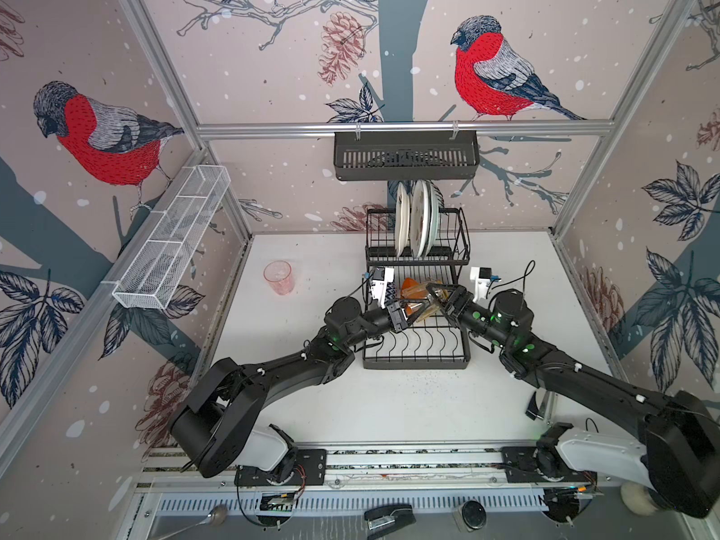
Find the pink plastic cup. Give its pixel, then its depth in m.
(280, 275), 1.021 m
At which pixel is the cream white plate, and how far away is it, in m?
(402, 205), 0.762 m
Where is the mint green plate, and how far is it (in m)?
(428, 200), 0.768 m
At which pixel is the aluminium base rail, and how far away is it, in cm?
(447, 474), 73.8 cm
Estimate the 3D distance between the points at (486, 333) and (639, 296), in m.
0.51
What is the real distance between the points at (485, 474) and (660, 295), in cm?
59.6
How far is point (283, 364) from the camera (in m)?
0.54
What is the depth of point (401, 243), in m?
0.78
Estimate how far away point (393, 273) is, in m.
0.72
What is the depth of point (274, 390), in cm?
48.8
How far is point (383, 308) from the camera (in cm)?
69.5
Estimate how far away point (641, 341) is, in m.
0.87
